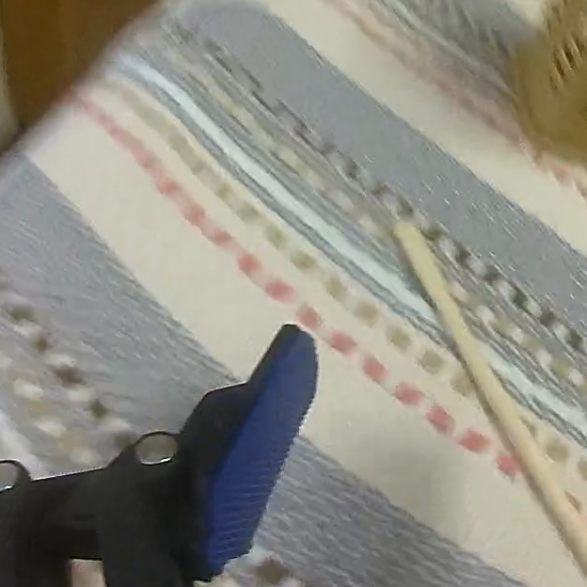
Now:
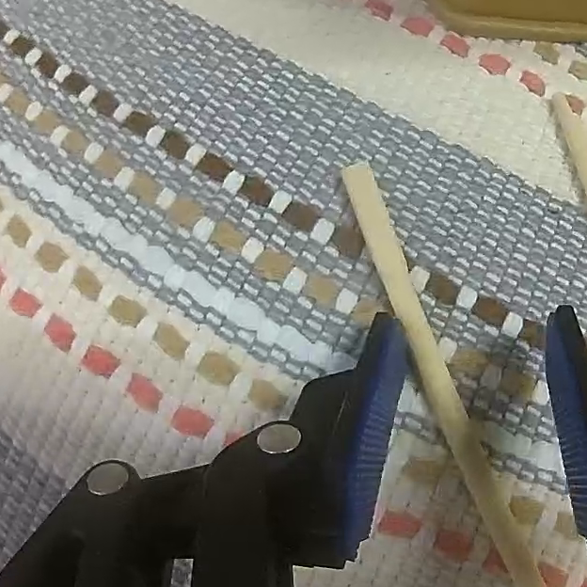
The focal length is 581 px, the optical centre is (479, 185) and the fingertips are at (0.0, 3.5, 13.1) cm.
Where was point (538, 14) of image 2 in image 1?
out of view
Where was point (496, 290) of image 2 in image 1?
[551, 307]
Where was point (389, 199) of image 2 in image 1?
[488, 237]
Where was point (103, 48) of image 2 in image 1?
[301, 93]
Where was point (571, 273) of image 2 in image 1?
out of view
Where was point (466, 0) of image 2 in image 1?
[548, 127]
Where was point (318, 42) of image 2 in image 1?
[449, 132]
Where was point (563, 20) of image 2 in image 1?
out of view
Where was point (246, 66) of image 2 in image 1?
[402, 135]
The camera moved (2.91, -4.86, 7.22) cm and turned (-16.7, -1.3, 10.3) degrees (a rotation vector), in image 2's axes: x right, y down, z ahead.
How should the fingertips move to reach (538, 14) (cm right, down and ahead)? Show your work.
Same point in image 1: out of view, so can't triangulate
Depth ≈ 17.2 cm
Right of the camera = (x - centre x) × depth / focal length = (538 - 479) × 17.2 / 581 = 1.7 cm
Down from the camera = (y - centre y) × depth / focal length = (14 - 185) × 17.2 / 581 = -5.1 cm
Offset = (right, down, depth) - fingertips = (1.7, -5.1, 17.2) - (0.0, 3.5, 13.1) = (1.7, -8.6, 4.1) cm
Between the fingers? no
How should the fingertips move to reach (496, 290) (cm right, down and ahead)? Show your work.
Same point in image 1: (551, 307)
Lens distortion: small
Without the rotation = (551, 307) rotated by (16.7, 1.3, -10.3) degrees = (569, 121)
Disparity in y = 121 - 290 = -169 px
Pixels from centre = 121 - 185 = -64 px
Depth = (focal length × move down - pixels from centre × move ahead) / disparity = (581 × (-4.86) - (-64) × 7.22) / (-169) = (-2823.66 - (-462.08)) / (-169) = -2361.58 / (-169) = 14.0 cm
Right of the camera = (x - centre x) × depth / focal length = (496 - 479) × 14.0 / 581 = 0.4 cm
Down from the camera = (y - centre y) × depth / focal length = (290 - 185) × 14.0 / 581 = 2.5 cm
Offset = (right, down, depth) - fingertips = (0.4, 2.5, 14.0) - (0.0, 3.5, 13.1) = (0.4, -1.0, 0.9) cm
Between the fingers? maybe
